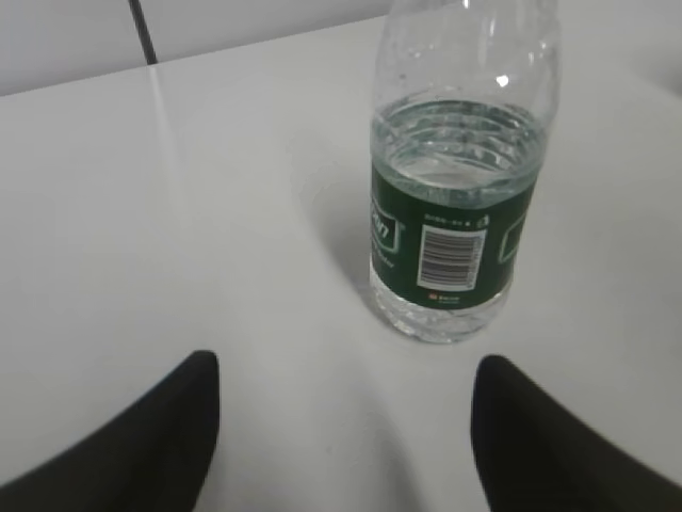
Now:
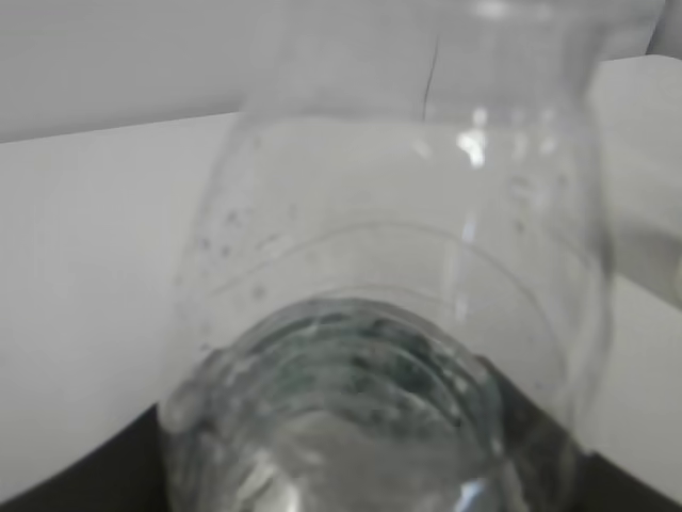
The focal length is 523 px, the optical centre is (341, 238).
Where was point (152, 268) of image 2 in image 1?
[320, 131]
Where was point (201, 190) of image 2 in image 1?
[346, 81]
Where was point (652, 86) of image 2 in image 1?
out of view
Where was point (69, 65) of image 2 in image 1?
out of view
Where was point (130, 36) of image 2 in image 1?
out of view
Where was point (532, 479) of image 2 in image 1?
on the gripper
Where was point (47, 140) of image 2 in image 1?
[233, 55]
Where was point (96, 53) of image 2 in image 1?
out of view
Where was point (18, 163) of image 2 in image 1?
[219, 72]
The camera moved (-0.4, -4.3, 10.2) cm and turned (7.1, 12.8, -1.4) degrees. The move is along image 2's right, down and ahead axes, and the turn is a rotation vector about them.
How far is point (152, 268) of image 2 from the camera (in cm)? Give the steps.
Match in image 1: (320, 131)
Lens distortion: small
With the camera's turn undone = (320, 131) rotated by (-7.1, -12.8, 1.4) degrees = (203, 193)
Parallax in y = 193 - 268 = -75 px
Pixels from centre = 193 - 238 = -45 px
Depth = (focal length · move down - pixels from centre · move ahead) / parallax = (523 · (-4.3) - (-45) · 10.2) / (-75) = (-2248.9 - (-459)) / (-75) = -1789.9 / (-75) = 23.9 cm
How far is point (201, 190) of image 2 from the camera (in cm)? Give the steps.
Match in image 1: (346, 81)
Lens distortion: small
With the camera's turn undone = (346, 81) rotated by (-7.1, -12.8, 1.4) degrees = (232, 146)
Parallax in y = 146 - 190 = -44 px
Pixels from centre = 146 - 238 = -92 px
Depth = (focal length · move down - pixels from centre · move ahead) / parallax = (523 · (-4.3) - (-92) · 10.2) / (-44) = (-2248.9 - (-938.4)) / (-44) = -1310.5 / (-44) = 29.8 cm
